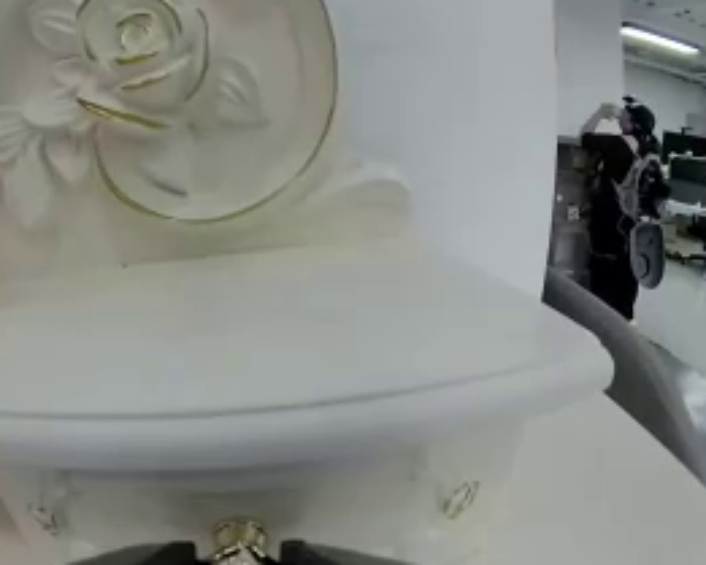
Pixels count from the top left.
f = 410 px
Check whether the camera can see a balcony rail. no
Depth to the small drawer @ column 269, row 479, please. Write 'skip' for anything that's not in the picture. approximately 3 in
